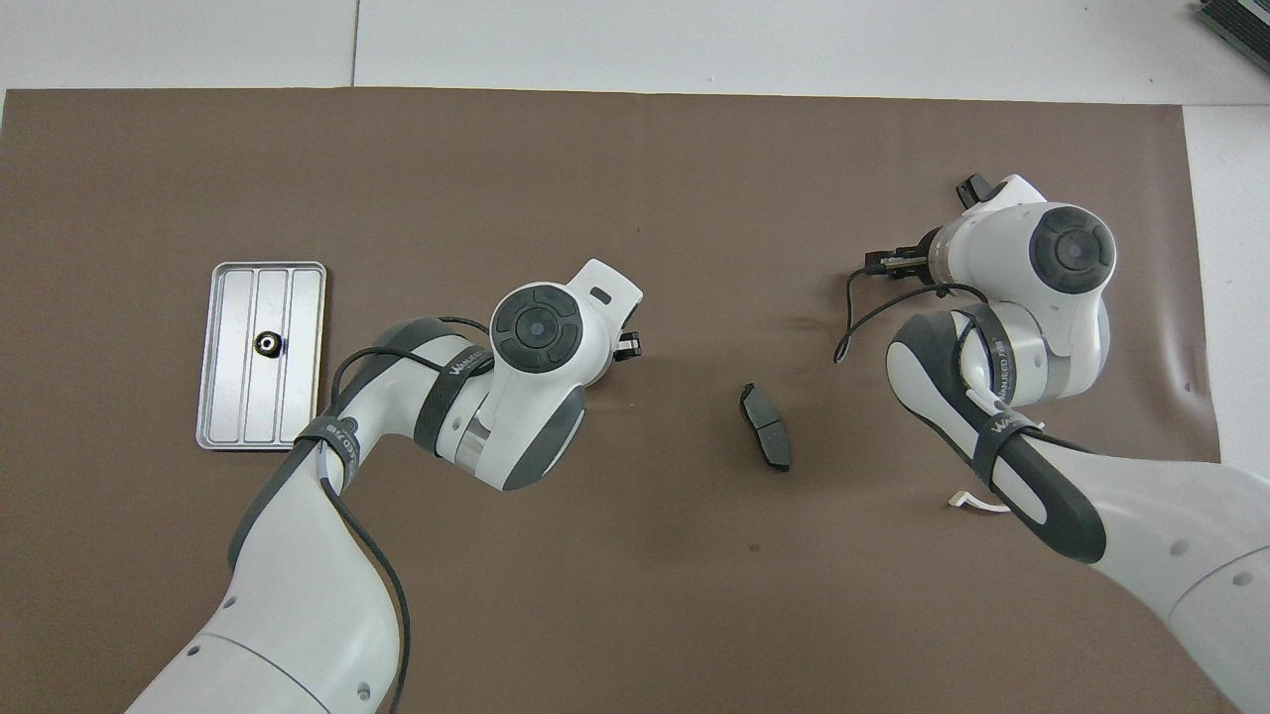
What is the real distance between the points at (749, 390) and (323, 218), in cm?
60.2
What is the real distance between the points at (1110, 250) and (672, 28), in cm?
64.5
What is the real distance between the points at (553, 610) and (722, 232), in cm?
52.8
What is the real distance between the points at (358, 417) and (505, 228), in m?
0.44
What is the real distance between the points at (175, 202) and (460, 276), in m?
0.39
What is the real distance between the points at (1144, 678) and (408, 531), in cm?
92.1
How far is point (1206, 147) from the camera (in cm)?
92.6
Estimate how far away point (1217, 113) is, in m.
0.93
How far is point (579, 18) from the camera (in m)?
0.95
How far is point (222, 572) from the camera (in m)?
0.83
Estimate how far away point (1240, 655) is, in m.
0.38
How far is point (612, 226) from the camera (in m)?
0.90
